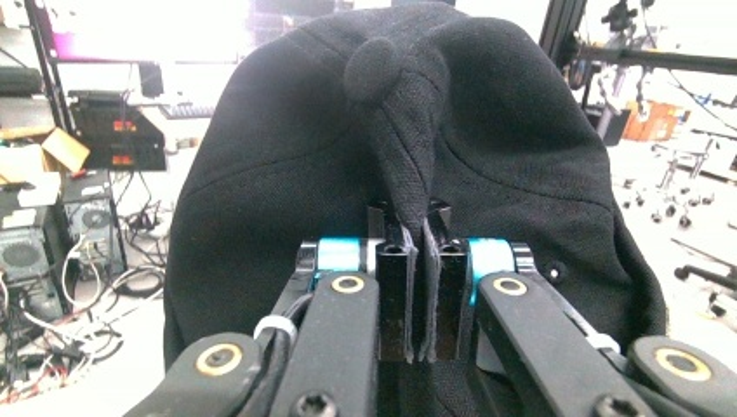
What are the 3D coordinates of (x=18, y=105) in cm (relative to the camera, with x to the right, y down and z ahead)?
(-211.7, -62.5, 226.5)

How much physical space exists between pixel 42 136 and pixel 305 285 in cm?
264.4

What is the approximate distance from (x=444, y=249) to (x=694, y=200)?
370.4cm

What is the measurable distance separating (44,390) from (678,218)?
11.818ft

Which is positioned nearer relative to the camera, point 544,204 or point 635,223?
point 544,204

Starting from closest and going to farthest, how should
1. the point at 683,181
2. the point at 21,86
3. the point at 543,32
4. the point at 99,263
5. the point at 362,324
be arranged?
the point at 362,324 < the point at 543,32 < the point at 99,263 < the point at 21,86 < the point at 683,181

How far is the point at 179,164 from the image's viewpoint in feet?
5.204

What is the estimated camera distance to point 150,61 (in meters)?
1.359

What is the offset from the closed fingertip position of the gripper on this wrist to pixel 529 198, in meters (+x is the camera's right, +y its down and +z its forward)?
(0.043, -0.011, 0.010)

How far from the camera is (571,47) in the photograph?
1.142 meters

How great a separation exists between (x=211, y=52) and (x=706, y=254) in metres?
2.834

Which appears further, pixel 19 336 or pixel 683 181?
pixel 683 181

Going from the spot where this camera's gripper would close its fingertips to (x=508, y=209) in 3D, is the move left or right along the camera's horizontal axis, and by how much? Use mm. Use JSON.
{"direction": "right", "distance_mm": 36}

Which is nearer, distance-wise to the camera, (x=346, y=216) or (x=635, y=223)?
(x=346, y=216)

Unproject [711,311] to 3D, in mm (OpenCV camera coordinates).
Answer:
(1626, 490, 1777)

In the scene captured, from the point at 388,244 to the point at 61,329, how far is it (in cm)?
158.6

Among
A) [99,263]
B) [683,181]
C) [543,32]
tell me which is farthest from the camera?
[683,181]

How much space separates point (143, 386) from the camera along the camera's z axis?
1132 millimetres

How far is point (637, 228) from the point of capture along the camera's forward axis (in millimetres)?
2542

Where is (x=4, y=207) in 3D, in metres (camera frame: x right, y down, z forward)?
(-1.145, -0.003, 1.178)

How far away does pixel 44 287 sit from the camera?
1193mm

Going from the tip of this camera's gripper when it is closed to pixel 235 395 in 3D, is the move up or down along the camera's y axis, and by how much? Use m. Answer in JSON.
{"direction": "down", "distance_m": 0.017}

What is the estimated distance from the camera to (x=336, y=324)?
62 millimetres

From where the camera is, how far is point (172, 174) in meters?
1.597

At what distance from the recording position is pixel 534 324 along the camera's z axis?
6.1cm

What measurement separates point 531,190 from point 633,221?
10.239 feet

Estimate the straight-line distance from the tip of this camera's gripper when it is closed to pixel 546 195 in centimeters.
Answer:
5.2
